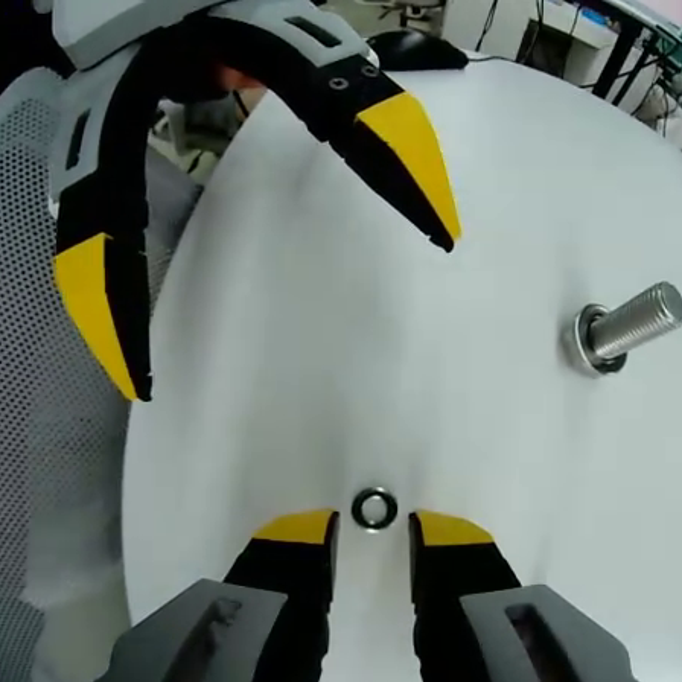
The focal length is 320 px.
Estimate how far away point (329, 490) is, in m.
0.128
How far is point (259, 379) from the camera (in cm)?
13.9
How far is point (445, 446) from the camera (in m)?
0.131
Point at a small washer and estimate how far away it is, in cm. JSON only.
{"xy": [375, 510], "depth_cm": 12.5}
